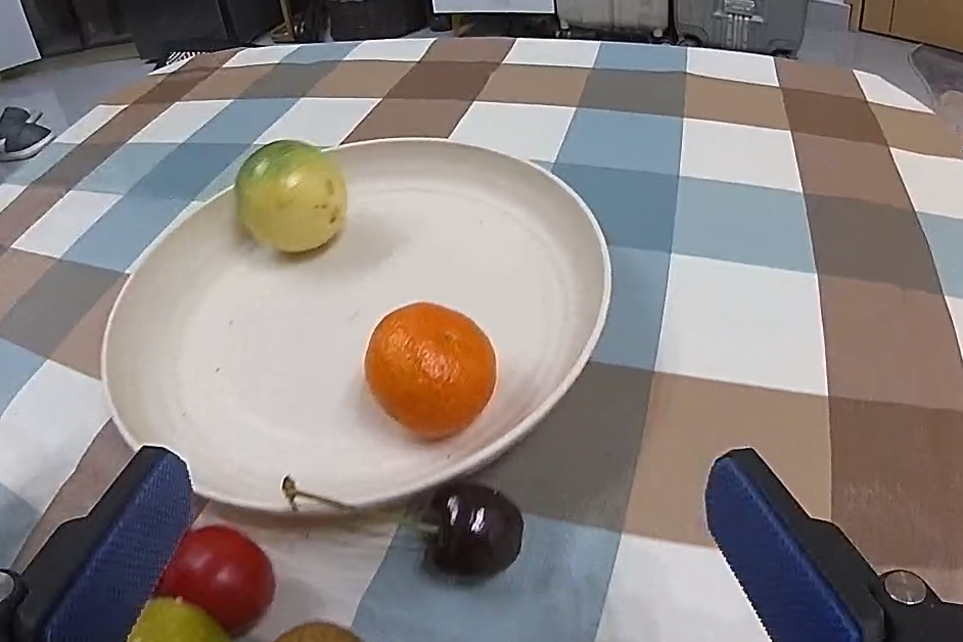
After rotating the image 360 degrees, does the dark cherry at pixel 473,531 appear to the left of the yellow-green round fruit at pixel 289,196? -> no
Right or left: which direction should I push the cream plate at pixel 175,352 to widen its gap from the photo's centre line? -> left
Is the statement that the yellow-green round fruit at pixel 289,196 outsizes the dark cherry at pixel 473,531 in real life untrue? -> no
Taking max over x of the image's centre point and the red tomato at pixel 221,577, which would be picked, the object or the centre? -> the centre
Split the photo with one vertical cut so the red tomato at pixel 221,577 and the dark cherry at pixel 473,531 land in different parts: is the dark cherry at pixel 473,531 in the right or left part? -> right
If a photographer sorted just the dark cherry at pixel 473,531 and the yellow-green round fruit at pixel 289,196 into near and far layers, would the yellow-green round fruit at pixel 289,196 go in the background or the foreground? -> the background
